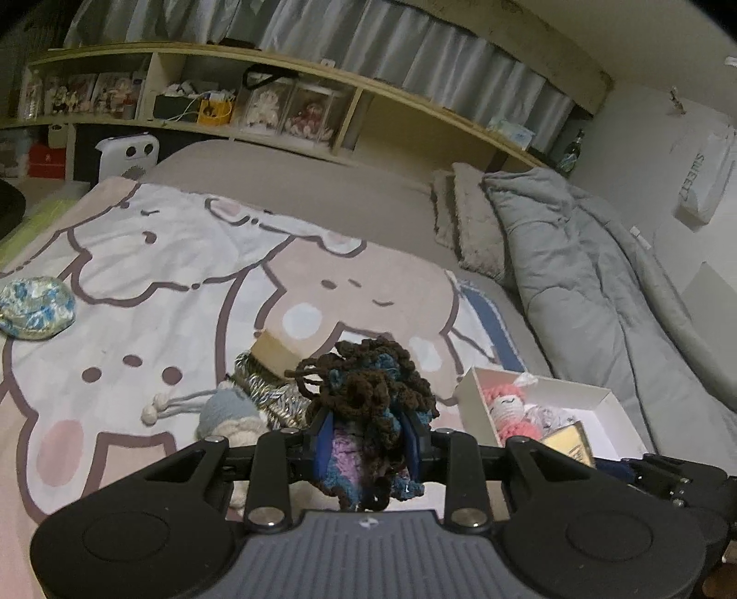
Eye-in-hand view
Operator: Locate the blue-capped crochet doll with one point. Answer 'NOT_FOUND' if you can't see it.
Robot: (x=231, y=410)
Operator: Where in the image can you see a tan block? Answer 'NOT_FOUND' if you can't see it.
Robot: (x=272, y=360)
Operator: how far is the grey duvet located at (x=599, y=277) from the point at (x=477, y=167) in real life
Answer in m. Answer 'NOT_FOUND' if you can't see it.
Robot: 0.81 m
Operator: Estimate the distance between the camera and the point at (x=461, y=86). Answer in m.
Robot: 1.06 m
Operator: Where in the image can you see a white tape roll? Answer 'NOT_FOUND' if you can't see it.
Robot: NOT_FOUND
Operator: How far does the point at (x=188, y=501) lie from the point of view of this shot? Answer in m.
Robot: 0.06 m
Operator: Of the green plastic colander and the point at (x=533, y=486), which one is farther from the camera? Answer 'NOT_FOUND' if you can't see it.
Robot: NOT_FOUND
